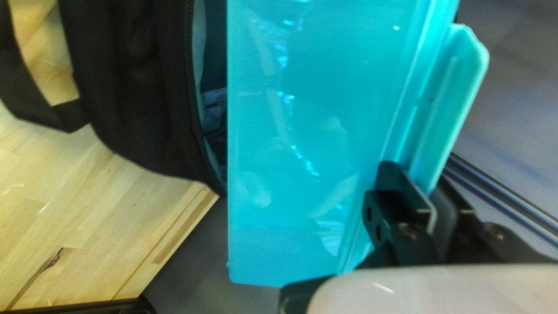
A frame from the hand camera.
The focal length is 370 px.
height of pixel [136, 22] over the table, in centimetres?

4.0 centimetres

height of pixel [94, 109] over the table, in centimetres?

2.9 centimetres

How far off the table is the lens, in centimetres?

27.3 centimetres

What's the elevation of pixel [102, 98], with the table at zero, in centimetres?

3.2 centimetres

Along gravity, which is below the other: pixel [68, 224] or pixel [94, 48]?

Pixel [68, 224]

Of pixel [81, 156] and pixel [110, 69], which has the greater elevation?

Pixel [110, 69]

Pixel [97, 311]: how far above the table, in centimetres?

1.5 centimetres

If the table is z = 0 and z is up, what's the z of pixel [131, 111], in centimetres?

4.5 centimetres

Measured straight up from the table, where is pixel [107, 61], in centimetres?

3.1 centimetres

